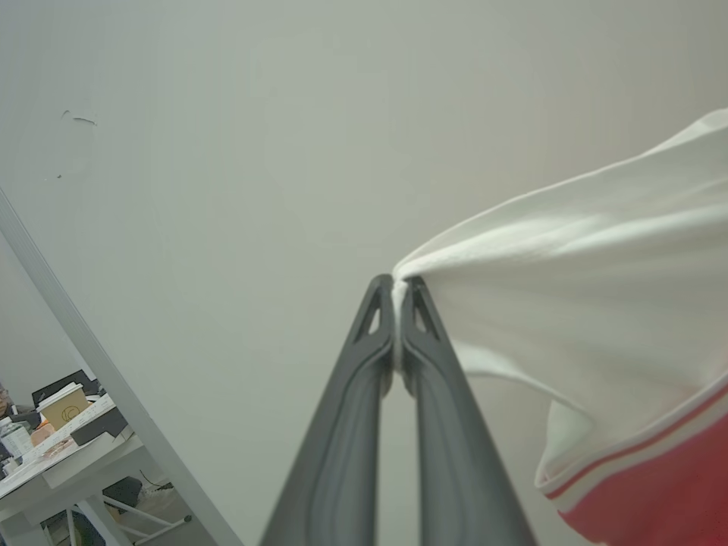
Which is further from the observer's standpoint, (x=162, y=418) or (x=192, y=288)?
(x=162, y=418)

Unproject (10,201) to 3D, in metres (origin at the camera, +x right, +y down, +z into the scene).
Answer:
(-0.386, -0.078, 0.401)

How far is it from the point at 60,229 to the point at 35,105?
0.130 metres

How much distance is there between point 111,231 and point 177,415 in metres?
0.205

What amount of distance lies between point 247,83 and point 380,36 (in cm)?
13.7

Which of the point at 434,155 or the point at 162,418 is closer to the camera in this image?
the point at 434,155

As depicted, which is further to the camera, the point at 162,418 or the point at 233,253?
the point at 162,418

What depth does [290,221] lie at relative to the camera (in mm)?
355

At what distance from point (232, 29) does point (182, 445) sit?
17.35 inches

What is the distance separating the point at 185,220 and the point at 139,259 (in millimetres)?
66

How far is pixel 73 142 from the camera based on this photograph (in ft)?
1.233

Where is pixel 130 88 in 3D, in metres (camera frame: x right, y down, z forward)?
(-0.232, -0.184, 0.364)

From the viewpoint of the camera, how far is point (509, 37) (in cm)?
34.7

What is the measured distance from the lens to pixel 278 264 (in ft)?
1.188

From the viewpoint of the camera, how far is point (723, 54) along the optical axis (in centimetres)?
35.4

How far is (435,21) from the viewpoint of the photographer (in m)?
0.348

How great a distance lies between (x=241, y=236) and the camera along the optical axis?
1.178 ft

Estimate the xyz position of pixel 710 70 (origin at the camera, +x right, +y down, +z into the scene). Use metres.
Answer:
(0.373, -0.217, 0.358)

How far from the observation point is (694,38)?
1.145 feet

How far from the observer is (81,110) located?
370 mm
